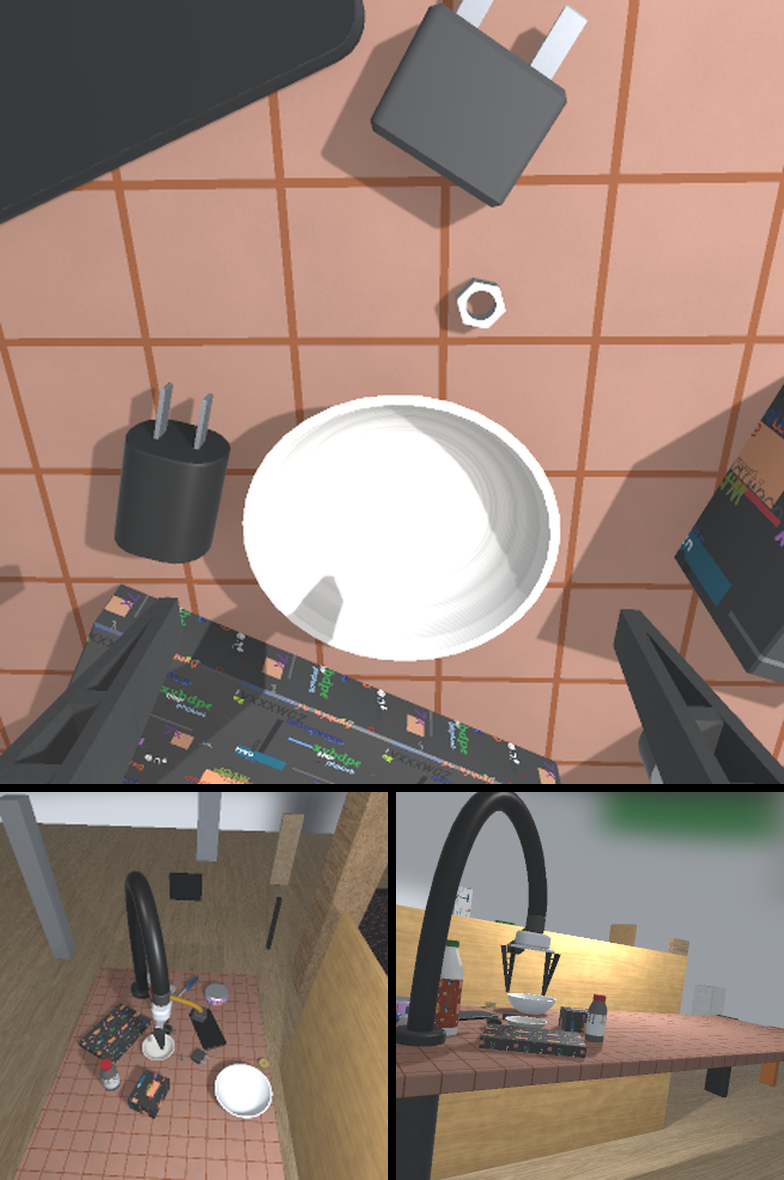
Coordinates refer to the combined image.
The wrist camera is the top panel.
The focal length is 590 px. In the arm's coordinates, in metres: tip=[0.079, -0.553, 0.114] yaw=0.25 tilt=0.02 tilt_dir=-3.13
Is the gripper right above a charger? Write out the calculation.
Charger: pixel (170, 485)
Where the gripper would land: (406, 448)
Offset right in the image: about -0.071 m
Offset up in the image: about -0.004 m
Image right, in the arm's axes = (cos(yaw), sin(yaw)) = (cos(0.25), sin(0.25)) = (0.969, 0.247)
Image up, in the arm's axes = (-sin(yaw), cos(yaw)) = (-0.247, 0.969)
Move = offset right * image right + offset up * image up = -0.071 * (0.969, 0.247) + (-0.004) * (-0.247, 0.969) = (-0.068, -0.021) m
Target = tip + move = (0.079, -0.553) + (-0.068, -0.021) = (0.011, -0.574) m
Length of the move = sqrt((-0.068)^2 + (-0.021)^2) = 0.071 m
Lined up (within 0.02 m)? 0.071 >= 0.02, so no
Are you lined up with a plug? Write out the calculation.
Plug: pixel (474, 98)
Where the gripper would land: (406, 448)
Offset right in the image: about 0.015 m
Offset up in the image: about 0.103 m
Image right, in the arm's axes = (cos(yaw), sin(yaw)) = (cos(0.25), sin(0.25)) = (0.969, 0.247)
Image up, in the arm's axes = (-sin(yaw), cos(yaw)) = (-0.247, 0.969)
Move = offset right * image right + offset up * image up = 0.015 * (0.969, 0.247) + 0.103 * (-0.247, 0.969) = (-0.011, 0.104) m
Target = tip + move = (0.079, -0.553) + (-0.011, 0.104) = (0.068, -0.449) m
Length of the move = sqrt((-0.011)^2 + 0.104^2) = 0.105 m
Lined up (within 0.02 m)? 0.105 >= 0.02, so no
